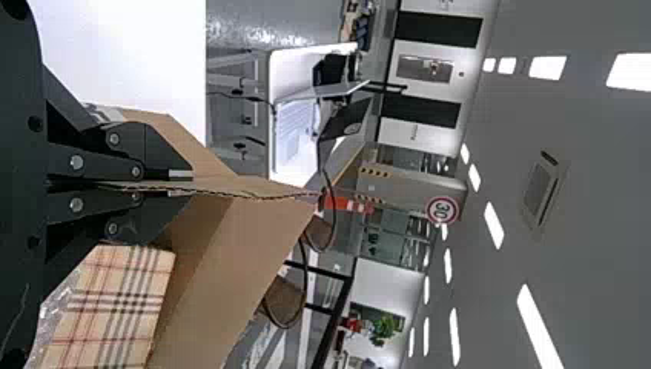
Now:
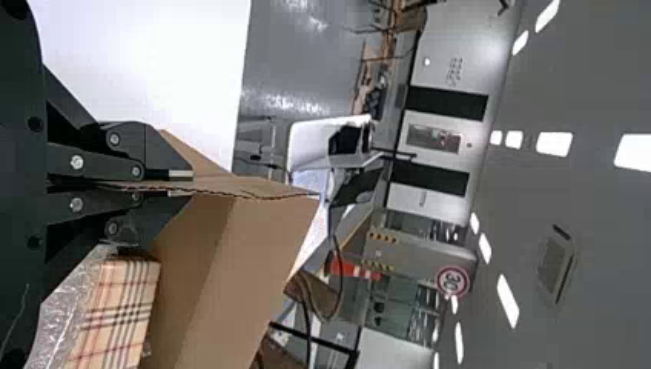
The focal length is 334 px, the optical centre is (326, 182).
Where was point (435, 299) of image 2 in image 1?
[426, 227]
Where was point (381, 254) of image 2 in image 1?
[374, 188]
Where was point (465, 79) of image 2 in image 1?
[458, 1]
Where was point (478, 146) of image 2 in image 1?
[470, 75]
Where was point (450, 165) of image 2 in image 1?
[442, 96]
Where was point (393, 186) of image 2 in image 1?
[384, 121]
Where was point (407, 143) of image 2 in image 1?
[397, 75]
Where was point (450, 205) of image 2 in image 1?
[441, 137]
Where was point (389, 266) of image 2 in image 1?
[381, 200]
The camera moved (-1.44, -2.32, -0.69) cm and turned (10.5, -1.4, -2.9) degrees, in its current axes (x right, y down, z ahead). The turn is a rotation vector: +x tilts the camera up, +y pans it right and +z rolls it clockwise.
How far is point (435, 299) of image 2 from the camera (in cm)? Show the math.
Same point in image 1: (426, 227)
Lens distortion: small
Corrected for the turn = (426, 227) rotated by (-10.5, 1.4, 2.9) degrees = (436, 298)
Disparity in x = 436 - 435 = 1 px, too small to triangulate
Estimated depth: about 957.6 cm
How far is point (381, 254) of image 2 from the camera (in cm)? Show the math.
Same point in image 1: (374, 188)
Lens distortion: small
Corrected for the turn = (374, 188) rotated by (-10.5, 1.4, 2.9) degrees = (382, 253)
Disparity in x = 382 - 381 = 1 px, too small to triangulate
Estimated depth: about 813.9 cm
